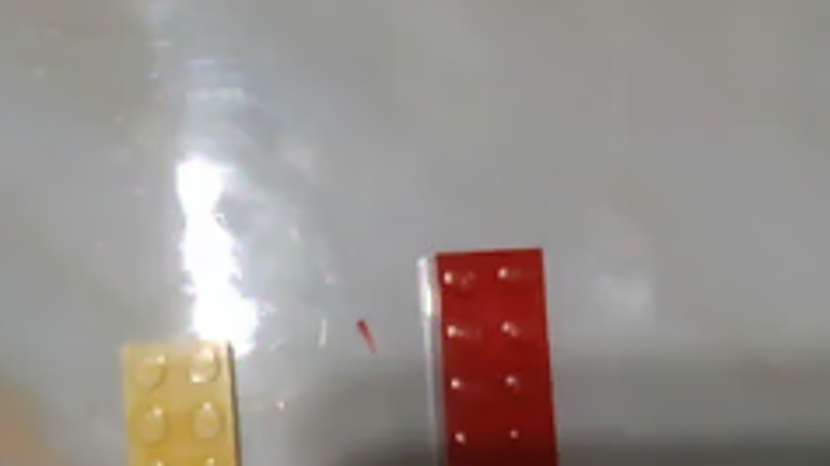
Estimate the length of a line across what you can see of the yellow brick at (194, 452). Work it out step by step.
Physical size ≈ 1.5 cm
Endpoints: (131, 456), (236, 450)
Apparent size = √((236 - 131)² + (456 - 450)²) = 105 px
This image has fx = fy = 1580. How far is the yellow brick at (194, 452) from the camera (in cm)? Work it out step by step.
Depth = focal length · physical size / apparent size = 1580 · 1.5 / 105 = 22.6 cm
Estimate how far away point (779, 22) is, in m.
0.242
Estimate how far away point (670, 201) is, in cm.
24.1
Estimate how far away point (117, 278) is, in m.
0.241
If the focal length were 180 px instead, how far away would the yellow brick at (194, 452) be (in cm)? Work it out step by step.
Depth = focal length · physical size / apparent size = 180 · 1.5 / 105 = 2.6 cm
